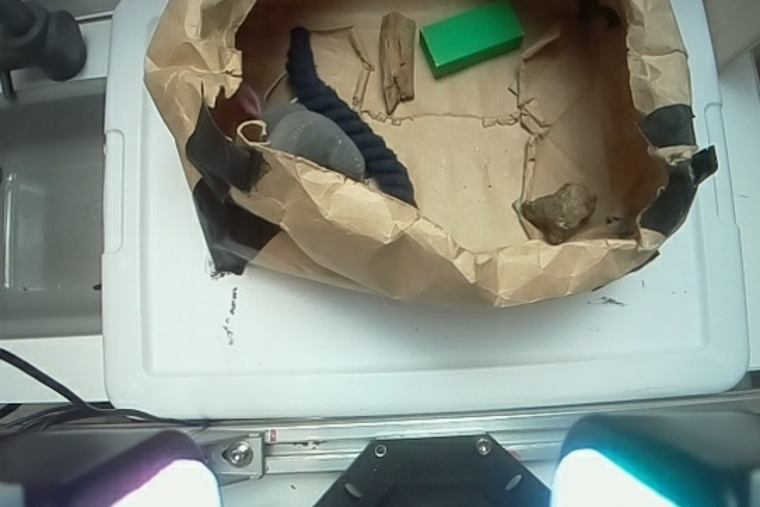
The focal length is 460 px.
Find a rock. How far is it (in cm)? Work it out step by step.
Location: (563, 210)
Opposite edges: (536, 228), (581, 183)
Size in the image = √((581 − 536)² + (228 − 183)²) = 64 px
True size ≈ 3.6 cm
Distance = focal length × true size / size in the image = 460 × 3.6 / 64 = 25.9 cm
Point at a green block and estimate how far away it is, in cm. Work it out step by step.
Location: (470, 37)
Opposite edges: (426, 55), (519, 20)
Size in the image = √((519 − 426)² + (55 − 20)²) = 99 px
True size ≈ 6.6 cm
Distance = focal length × true size / size in the image = 460 × 6.6 / 99 = 30.7 cm
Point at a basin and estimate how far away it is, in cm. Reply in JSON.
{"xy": [51, 219], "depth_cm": 30.6}
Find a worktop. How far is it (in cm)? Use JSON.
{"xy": [435, 352], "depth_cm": 29.0}
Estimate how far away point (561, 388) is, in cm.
28.7
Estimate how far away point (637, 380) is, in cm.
28.6
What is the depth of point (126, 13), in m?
0.307
